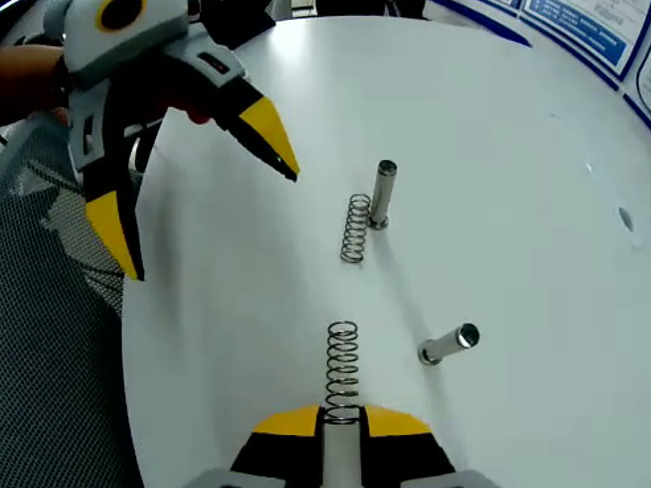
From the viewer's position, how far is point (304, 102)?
29.5 cm

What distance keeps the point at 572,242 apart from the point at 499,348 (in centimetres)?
15.1

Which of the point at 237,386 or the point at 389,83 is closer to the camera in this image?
the point at 237,386

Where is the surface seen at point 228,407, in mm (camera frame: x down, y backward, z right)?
(100, -145, -63)

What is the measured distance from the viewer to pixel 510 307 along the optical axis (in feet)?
0.555

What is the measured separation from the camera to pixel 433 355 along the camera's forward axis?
0.471 feet

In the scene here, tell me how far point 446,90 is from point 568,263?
0.886 ft

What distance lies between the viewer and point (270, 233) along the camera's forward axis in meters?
0.206

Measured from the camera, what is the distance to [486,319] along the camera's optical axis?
0.166 metres

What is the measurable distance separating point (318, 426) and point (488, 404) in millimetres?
131

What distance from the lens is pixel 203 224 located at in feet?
0.703

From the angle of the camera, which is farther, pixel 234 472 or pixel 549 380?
pixel 549 380

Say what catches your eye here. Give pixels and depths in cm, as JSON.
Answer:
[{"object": "table", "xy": [549, 213], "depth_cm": 21.2}, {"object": "upright pin", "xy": [446, 343], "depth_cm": 12.2}, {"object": "spring", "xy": [340, 369], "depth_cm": 15.5}]

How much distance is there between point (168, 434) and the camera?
134 millimetres

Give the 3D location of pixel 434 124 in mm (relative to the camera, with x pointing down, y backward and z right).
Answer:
(-134, -271, 117)

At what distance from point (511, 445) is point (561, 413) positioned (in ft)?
0.178

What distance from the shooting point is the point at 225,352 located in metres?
0.163

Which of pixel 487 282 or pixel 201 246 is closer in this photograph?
pixel 487 282
